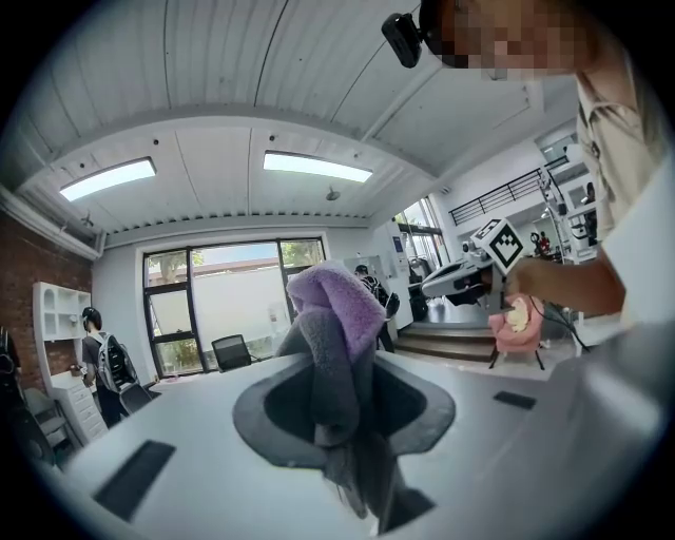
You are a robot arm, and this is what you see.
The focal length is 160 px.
- Roughly how far is point (343, 252) from point (401, 243) in the actual scene in m?
- About 2.04 m, straight-line.
- Roughly how far is point (287, 238) from point (455, 255) in the actual scene in m?
- About 6.94 m, straight-line.
- Roughly how far is point (204, 180) from point (280, 223) in the actual scene in m?
- About 1.48 m, straight-line.
- In terms of depth, which comes first from the camera: point (401, 243) or point (204, 180)?
- Point (204, 180) is nearer the lens.
- quick check: point (455, 255) or point (280, 223) closer to cam?
- The closer one is point (280, 223).
- Estimate depth: point (379, 129). In m, please.
- About 1.42 m.
- What's the distance from my viewpoint to point (343, 252) in m?
- Somewhere near 3.45 m.
